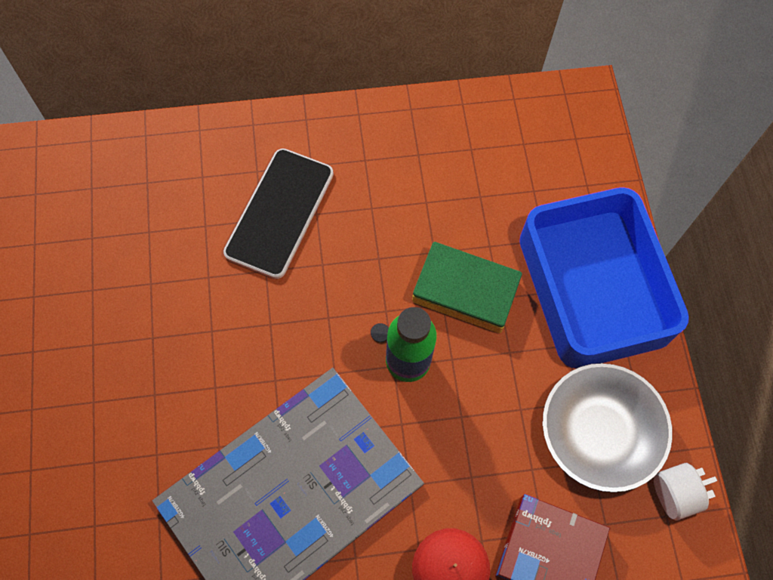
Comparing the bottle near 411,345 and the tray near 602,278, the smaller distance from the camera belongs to the bottle.
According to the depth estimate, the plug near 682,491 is 31.7 in from the camera.
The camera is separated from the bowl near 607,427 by 33.9 in.
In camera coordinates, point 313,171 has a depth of 37.5 in.
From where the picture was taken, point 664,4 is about 86.4 in away.
